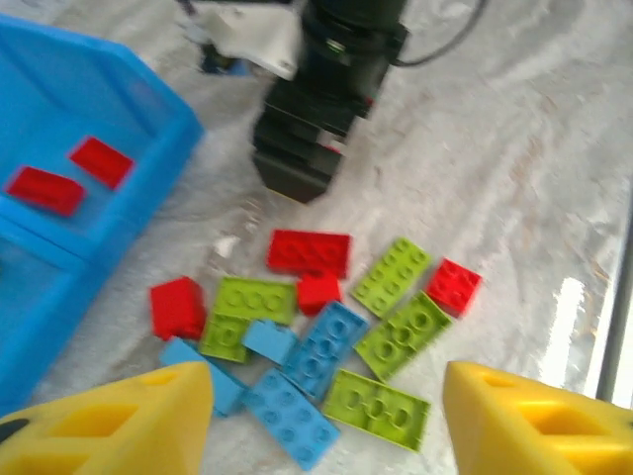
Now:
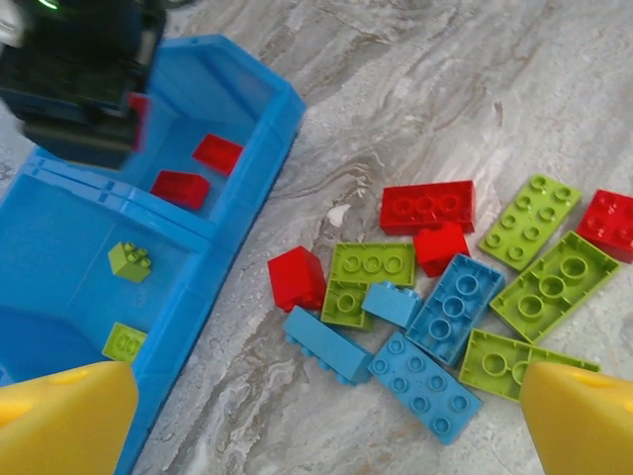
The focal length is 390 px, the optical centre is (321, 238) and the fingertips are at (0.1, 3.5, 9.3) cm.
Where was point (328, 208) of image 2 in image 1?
[217, 237]
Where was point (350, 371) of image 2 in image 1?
[225, 405]
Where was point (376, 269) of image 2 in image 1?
[258, 305]
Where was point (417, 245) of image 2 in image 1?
[299, 289]
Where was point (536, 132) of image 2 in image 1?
[404, 199]
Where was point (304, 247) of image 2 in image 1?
[189, 277]
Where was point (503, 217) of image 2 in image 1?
[372, 270]
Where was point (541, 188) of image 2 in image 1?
[403, 250]
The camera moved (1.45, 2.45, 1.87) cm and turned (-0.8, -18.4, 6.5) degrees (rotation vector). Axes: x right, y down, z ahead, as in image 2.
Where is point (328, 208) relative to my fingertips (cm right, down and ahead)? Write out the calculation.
Match in image 1: (217, 237)
Lens distortion: small
Without the rotation = (217, 237) rotated by (0.8, 18.4, -6.5) degrees = (345, 236)
Parallax in y = 236 - 208 = 28 px
Pixels from centre = 236 - 238 = -2 px
Depth = (focal length · move down - pixels from centre · move ahead) / parallax = (390 · 2.45 - (-2) · 1.87) / 28 = (955.5 - (-3.74)) / 28 = 959.24 / 28 = 34.3 cm
Right of the camera = (x - centre x) · depth / focal length = (328 - 321) · 34.3 / 390 = 0.6 cm
Down from the camera = (y - centre y) · depth / focal length = (208 - 238) · 34.3 / 390 = -2.6 cm
Offset = (right, down, depth) - fingertips = (0.6, -2.6, 34.3) - (0.1, 3.5, 9.3) = (0.5, -6.1, 25.0) cm
Is that point where the fingertips would close? no
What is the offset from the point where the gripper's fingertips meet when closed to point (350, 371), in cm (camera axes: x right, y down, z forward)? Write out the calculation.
Match in image 1: (225, 405)
Lens distortion: small
Without the rotation = (225, 405) rotated by (0.8, 18.4, -6.5) degrees = (371, 398)
Parallax in y = 398 - 371 = 27 px
Pixels from centre = 398 - 238 = 160 px
Depth = (focal length · move down - pixels from centre · move ahead) / parallax = (390 · 2.45 - 160 · 1.87) / 27 = (955.5 - 299.2) / 27 = 656.3 / 27 = 24.3 cm
Right of the camera = (x - centre x) · depth / focal length = (350 - 321) · 24.3 / 390 = 1.8 cm
Down from the camera = (y - centre y) · depth / focal length = (371 - 238) · 24.3 / 390 = 8.3 cm
Offset = (right, down, depth) - fingertips = (1.8, 8.3, 24.3) - (0.1, 3.5, 9.3) = (1.7, 4.8, 15.0) cm
Is that point where the fingertips would close? no
